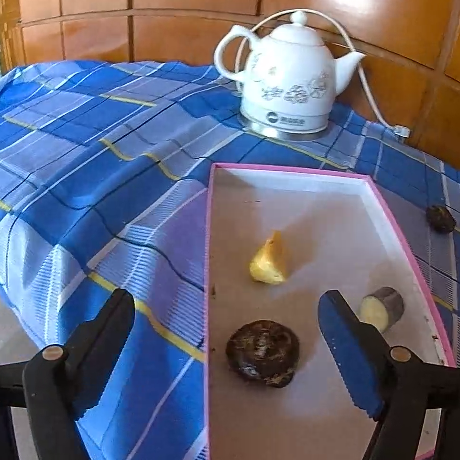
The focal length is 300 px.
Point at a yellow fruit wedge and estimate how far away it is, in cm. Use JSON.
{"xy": [268, 263], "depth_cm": 21.1}
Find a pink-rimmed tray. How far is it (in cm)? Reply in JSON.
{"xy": [295, 442], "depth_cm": 14.3}
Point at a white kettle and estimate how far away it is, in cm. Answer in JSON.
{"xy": [292, 79], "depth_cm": 37.1}
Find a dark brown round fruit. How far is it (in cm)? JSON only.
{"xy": [263, 351], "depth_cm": 16.7}
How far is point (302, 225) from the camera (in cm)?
29.0
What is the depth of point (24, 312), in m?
0.24
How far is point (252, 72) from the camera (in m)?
0.40
